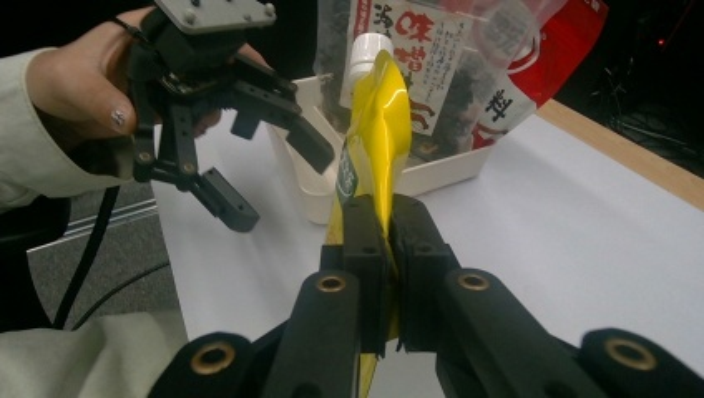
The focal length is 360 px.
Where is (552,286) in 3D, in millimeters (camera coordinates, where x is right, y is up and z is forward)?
(175, -76, 314)

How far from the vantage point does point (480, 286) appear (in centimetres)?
7.0

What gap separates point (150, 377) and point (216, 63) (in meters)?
0.26

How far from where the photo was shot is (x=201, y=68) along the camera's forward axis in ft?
0.70

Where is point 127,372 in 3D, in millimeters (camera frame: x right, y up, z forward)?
(-187, -145, 298)

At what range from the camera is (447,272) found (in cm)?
7.5

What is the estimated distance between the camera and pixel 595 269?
326mm

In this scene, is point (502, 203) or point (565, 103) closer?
point (502, 203)

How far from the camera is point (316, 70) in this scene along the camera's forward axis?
1.206 feet

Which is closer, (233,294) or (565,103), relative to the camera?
(233,294)

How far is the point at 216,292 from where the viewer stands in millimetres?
307

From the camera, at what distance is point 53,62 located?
0.22 m

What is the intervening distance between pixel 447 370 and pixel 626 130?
2.04 m

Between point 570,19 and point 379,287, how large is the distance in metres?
0.28

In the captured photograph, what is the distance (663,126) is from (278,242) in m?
2.05

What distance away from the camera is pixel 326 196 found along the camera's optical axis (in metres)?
0.32

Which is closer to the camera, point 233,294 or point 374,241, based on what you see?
point 374,241
